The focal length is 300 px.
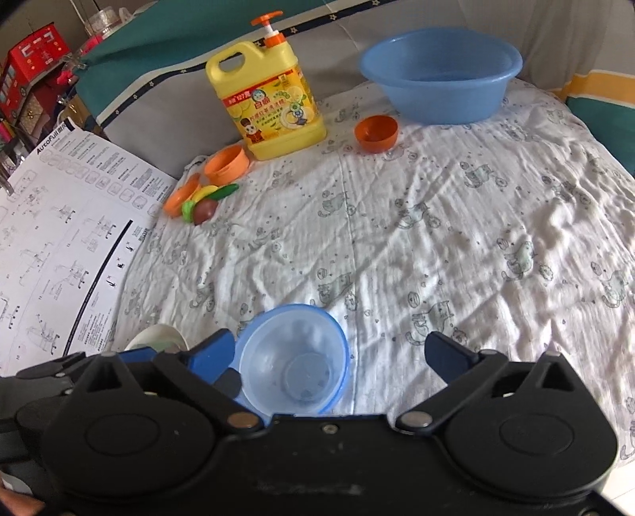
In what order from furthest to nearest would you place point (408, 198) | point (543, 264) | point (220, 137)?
point (220, 137) > point (408, 198) > point (543, 264)

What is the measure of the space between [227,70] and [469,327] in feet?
2.238

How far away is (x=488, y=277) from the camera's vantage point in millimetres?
241

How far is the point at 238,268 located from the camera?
0.372 metres

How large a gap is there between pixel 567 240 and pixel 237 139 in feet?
2.267

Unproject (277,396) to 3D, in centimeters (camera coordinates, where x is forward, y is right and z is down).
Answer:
(24.6, -4.7, 12.2)

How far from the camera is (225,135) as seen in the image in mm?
646

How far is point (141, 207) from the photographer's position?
2.056 ft

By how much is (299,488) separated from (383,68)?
0.584m

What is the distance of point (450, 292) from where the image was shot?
0.250m

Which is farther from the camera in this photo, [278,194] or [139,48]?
[139,48]

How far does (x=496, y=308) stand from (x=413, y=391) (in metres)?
0.098

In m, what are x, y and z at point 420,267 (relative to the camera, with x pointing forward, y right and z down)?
(0.275, 0.087, 0.005)

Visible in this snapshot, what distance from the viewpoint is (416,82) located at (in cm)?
33.0

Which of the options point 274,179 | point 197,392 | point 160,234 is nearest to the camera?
point 197,392

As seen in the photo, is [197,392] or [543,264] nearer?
[197,392]

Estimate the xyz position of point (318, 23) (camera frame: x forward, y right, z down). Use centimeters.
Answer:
(45.5, -2.1, -48.5)

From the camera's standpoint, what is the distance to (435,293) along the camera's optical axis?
25.6cm

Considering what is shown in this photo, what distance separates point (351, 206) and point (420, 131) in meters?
0.177

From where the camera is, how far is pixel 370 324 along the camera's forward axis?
0.261 metres

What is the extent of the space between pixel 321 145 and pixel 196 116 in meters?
0.369

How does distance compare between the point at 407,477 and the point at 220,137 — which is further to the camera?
the point at 220,137

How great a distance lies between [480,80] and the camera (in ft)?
0.963
